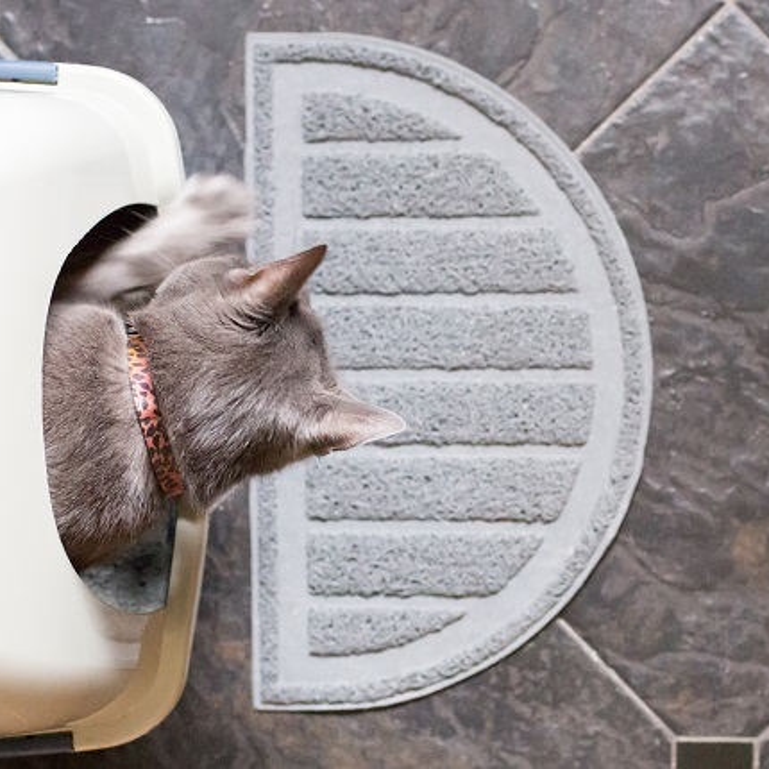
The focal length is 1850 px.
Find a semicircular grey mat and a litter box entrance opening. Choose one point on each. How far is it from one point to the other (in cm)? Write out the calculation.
Semicircular grey mat: at (440, 351), depth ≈ 121.5 cm
Litter box entrance opening: at (154, 548), depth ≈ 107.2 cm
Gap across the image ≈ 20.2 cm
Depth gap = 121.5 - 107.2 = 14.3 cm
Straight-line distance = sqrt(gap across the image^2 + depth gap^2) = sqrt(20.2^2 + 14.3^2) = 24.7 cm
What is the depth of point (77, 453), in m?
0.96
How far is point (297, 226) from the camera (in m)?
1.21
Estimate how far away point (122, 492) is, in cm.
97.3
